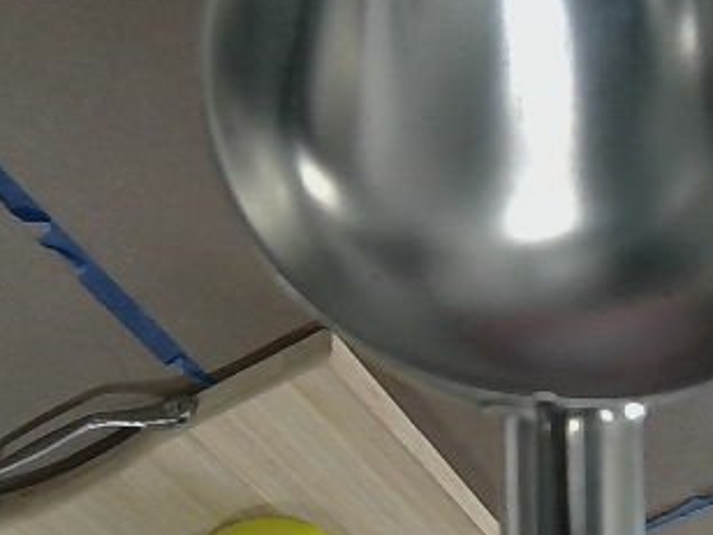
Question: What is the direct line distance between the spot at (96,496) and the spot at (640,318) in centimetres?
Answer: 35.9

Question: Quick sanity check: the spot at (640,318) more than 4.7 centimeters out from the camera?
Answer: yep

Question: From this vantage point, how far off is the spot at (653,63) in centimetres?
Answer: 10.2

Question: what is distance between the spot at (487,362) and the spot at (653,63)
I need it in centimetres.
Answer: 3.4

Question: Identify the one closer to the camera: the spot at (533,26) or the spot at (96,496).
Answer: spot at (533,26)

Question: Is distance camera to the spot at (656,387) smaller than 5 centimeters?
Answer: nope

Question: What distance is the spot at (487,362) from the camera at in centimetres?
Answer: 11.0

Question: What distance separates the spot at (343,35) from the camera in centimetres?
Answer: 11.1

